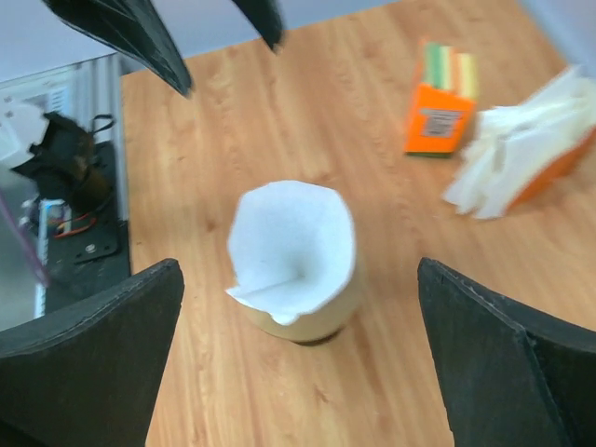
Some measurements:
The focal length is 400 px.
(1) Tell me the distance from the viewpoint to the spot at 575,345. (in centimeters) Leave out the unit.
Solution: 6.9
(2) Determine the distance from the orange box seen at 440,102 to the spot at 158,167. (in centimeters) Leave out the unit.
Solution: 41.1
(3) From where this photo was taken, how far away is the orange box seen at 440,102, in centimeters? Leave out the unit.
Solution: 46.6
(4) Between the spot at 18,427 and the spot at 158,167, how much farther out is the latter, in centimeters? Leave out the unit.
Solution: 54.7
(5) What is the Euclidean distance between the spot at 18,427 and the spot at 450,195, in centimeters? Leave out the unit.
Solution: 48.7
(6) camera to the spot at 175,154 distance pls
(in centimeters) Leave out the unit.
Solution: 62.0
